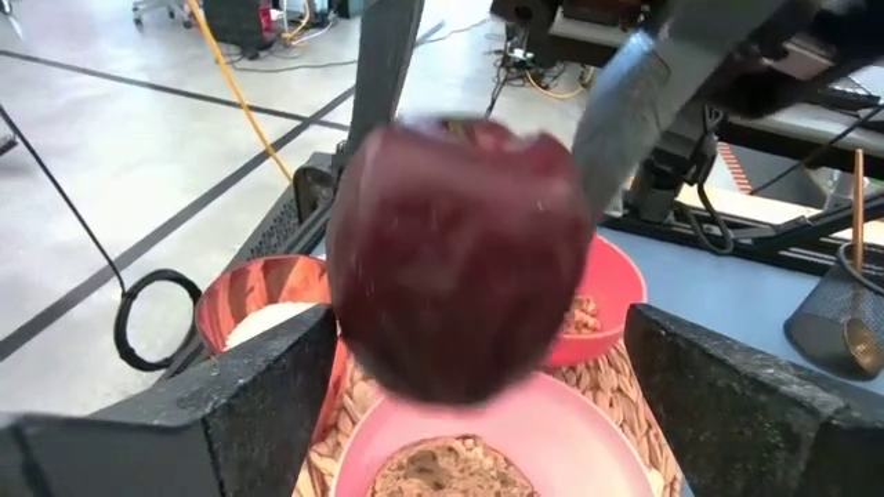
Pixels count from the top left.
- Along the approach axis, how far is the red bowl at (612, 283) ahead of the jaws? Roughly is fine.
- roughly 263 mm
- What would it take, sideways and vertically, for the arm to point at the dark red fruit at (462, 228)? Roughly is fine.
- left: 7 mm and up: 29 mm
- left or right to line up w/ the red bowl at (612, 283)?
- right
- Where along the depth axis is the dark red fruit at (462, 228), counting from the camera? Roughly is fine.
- roughly 90 mm
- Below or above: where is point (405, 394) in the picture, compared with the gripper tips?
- below
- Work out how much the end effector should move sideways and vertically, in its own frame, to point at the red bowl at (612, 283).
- right: 135 mm and down: 104 mm
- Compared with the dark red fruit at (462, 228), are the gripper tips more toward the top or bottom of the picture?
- bottom
